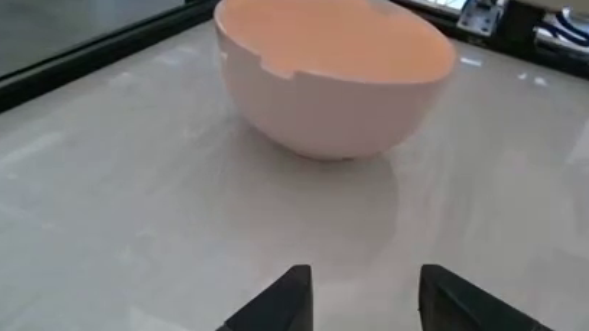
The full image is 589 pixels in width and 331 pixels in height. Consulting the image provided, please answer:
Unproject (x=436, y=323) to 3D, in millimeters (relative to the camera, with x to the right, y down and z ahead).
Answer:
(28, 31, 89)

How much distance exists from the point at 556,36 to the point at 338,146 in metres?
0.564

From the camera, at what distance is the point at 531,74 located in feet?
2.077

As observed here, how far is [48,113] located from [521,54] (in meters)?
0.603

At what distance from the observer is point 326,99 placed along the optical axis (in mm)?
291

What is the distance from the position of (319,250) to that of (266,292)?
8.03 inches

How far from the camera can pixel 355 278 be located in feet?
0.901

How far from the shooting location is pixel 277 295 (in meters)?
0.088

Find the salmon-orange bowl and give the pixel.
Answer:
(334, 65)

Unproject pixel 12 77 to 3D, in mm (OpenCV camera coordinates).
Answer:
(-218, -67, 381)

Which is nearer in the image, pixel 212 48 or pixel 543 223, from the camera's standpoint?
pixel 543 223

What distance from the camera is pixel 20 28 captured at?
1.988 metres

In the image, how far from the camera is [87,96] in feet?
1.318

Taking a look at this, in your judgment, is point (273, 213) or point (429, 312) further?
point (273, 213)

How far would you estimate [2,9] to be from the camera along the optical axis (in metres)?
2.106

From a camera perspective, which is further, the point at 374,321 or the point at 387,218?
the point at 387,218

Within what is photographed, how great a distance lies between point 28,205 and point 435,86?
0.262m

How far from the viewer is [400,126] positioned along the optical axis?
1.055 ft
